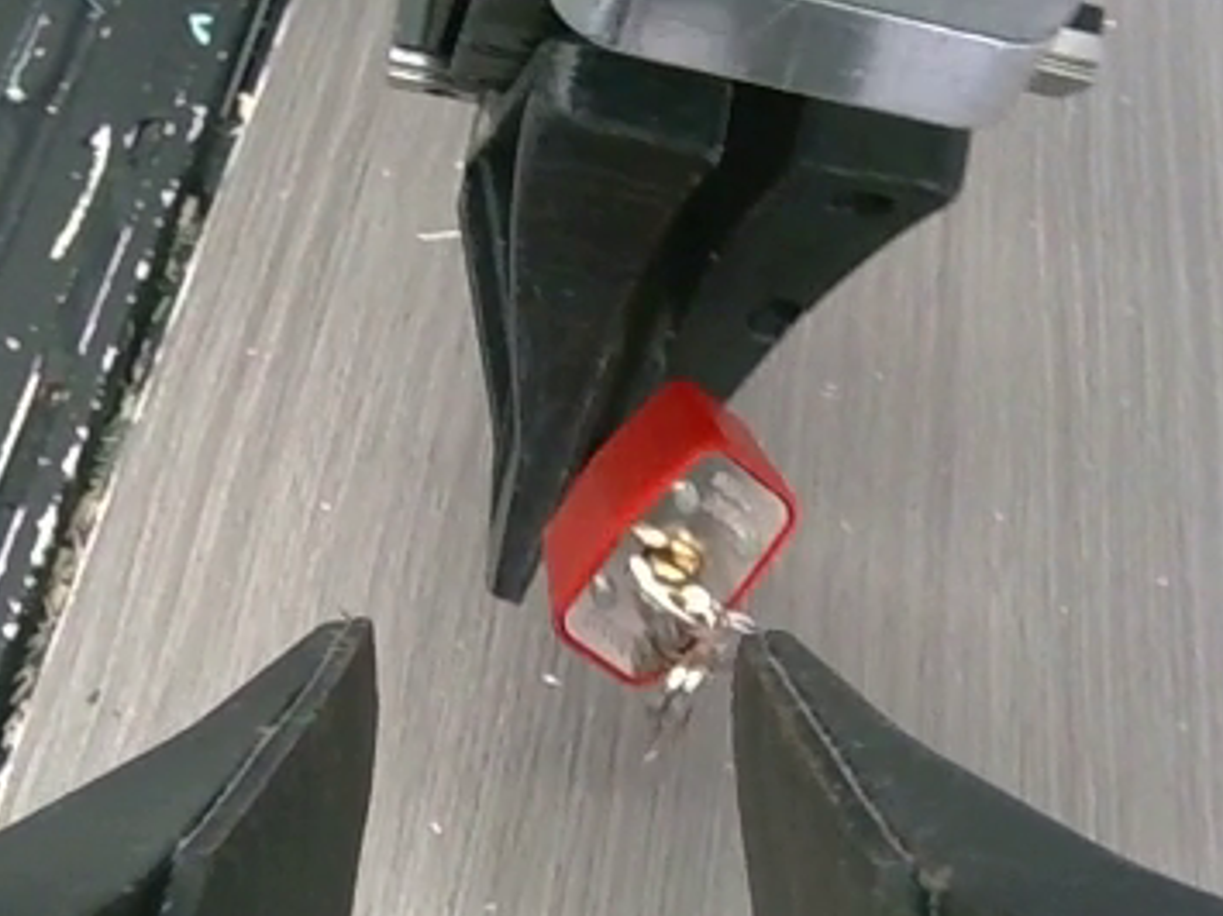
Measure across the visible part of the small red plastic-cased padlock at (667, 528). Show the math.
Actual size ≈ 3.5 cm
Edges: (563, 633), (755, 441)
Size in pixels = √((755 - 563)² + (633 - 441)²) = 272 px
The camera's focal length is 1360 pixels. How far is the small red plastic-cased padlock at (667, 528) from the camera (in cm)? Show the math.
Distance = focal length × actual size / size in pixels = 1360 × 3.5 / 272 = 17.5 cm
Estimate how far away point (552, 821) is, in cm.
34.7
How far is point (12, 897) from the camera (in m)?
0.07
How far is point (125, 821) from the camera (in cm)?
9.0
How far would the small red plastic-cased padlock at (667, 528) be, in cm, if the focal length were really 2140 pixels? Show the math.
Distance = focal length × actual size / size in pixels = 2140 × 3.5 / 272 = 27.5 cm
